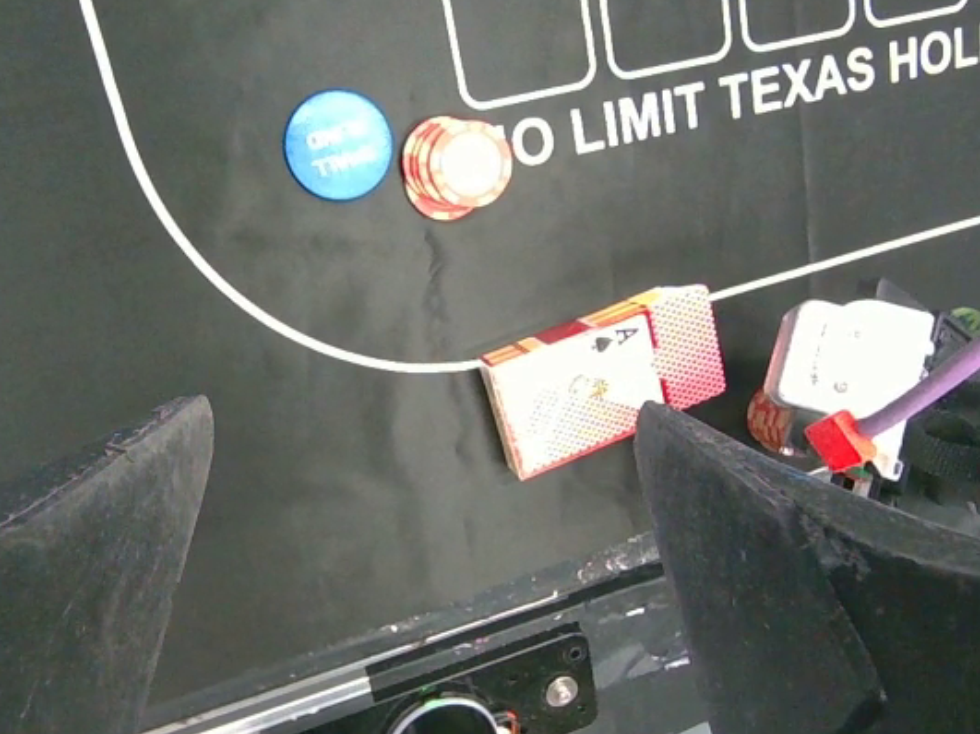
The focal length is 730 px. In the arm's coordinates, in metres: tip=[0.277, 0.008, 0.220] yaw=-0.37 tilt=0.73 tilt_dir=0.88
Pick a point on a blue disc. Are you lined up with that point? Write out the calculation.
Blue disc: at (340, 146)
Spot straight below the gripper: (308, 286)
Gap right in the picture ≈ 0.016 m
Gap up in the picture ≈ 0.065 m
Picture right, in the arm's axes = (cos(yaw), sin(yaw)) = (cos(-0.37), sin(-0.37)) = (0.932, -0.362)
Picture up, in the arm's axes = (-sin(yaw), cos(yaw)) = (0.362, 0.932)
Move = gap right × picture right + gap up × picture up = 0.016 × (0.932, -0.362) + 0.065 × (0.362, 0.932) = (0.038, 0.055) m
New position = tip + move = (0.277, 0.008) + (0.038, 0.055) = (0.315, 0.063) m
Distance to move = √(0.038² + 0.055²) = 0.067 m
Lined up (within 0.02 m)? 0.067 ≥ 0.02, so no
